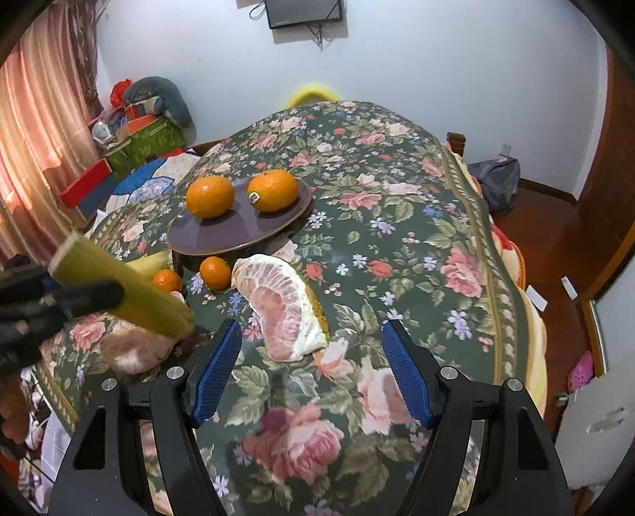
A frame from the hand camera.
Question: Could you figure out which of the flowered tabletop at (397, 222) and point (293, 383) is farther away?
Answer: The flowered tabletop at (397, 222).

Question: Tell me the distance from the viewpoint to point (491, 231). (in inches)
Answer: 11.3 in.

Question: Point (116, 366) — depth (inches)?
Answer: 5.8 in.

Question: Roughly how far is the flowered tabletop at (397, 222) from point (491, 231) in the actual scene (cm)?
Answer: 16.6 cm.

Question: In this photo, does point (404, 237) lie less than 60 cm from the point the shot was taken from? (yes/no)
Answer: Yes.

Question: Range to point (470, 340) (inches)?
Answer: 6.7 in.

